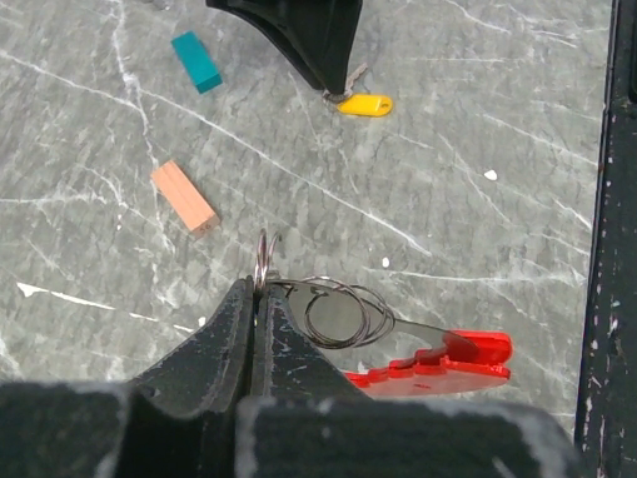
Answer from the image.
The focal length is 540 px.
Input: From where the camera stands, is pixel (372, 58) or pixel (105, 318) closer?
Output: Pixel (105, 318)
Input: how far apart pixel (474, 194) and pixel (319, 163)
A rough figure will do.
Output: Approximately 13 centimetres
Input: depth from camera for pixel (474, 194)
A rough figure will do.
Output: Approximately 41 centimetres
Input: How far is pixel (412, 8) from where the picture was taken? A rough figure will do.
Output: Approximately 51 centimetres
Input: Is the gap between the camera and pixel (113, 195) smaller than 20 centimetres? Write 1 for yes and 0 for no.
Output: 0
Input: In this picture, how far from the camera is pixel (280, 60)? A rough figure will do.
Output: Approximately 51 centimetres
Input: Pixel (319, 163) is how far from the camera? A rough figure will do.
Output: Approximately 45 centimetres
